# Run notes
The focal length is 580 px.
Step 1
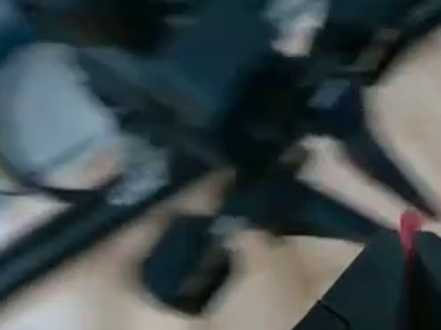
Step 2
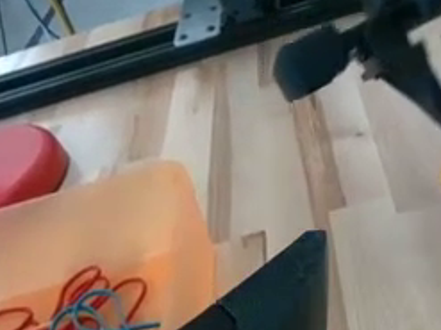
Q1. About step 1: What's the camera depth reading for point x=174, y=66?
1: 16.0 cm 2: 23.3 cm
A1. 2: 23.3 cm

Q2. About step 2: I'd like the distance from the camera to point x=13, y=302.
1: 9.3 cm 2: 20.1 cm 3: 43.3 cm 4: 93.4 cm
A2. 3: 43.3 cm

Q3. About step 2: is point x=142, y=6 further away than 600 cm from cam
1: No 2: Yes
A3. 1: No

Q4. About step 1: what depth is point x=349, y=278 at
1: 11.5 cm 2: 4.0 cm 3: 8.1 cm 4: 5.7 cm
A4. 3: 8.1 cm

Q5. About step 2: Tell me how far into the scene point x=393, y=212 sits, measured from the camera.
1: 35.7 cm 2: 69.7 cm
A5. 1: 35.7 cm

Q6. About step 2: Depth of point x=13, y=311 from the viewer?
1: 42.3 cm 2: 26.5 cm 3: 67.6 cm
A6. 1: 42.3 cm

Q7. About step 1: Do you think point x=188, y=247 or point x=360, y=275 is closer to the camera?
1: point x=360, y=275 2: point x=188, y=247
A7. 1: point x=360, y=275

